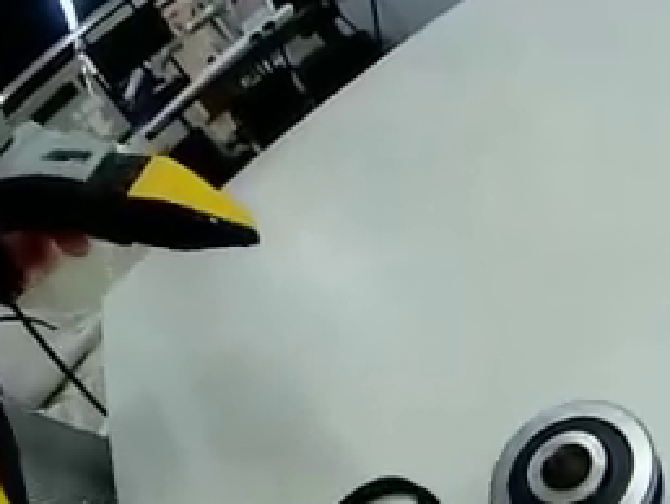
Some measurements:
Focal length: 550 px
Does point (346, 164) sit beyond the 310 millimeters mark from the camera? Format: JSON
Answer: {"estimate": true}
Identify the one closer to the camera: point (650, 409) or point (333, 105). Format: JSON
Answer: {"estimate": "point (650, 409)"}
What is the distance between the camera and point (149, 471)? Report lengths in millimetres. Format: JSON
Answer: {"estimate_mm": 253}
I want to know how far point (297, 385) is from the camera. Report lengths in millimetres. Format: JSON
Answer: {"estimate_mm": 238}
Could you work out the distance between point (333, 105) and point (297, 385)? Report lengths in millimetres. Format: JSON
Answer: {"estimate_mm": 445}
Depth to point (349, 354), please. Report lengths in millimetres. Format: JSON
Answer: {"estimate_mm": 233}
